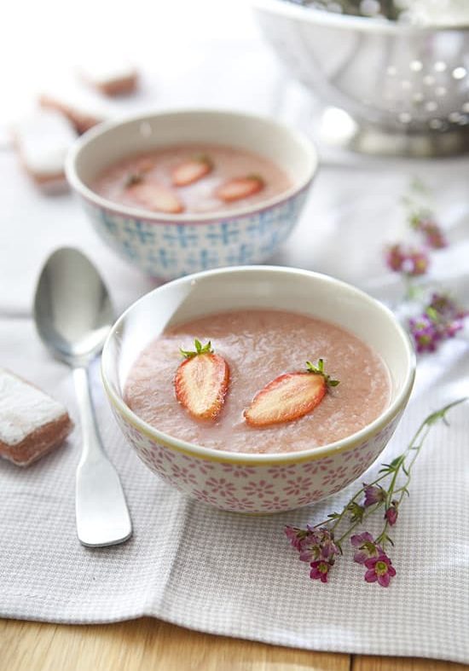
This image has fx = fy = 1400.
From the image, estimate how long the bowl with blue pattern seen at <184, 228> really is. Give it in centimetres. close to 10.9 cm
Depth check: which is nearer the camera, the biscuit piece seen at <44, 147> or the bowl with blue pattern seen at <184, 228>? That's the bowl with blue pattern.
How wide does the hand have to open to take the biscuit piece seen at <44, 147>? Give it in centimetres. 3.2 cm or so.
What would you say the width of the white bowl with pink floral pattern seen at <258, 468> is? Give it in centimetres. 11.4 cm wide.
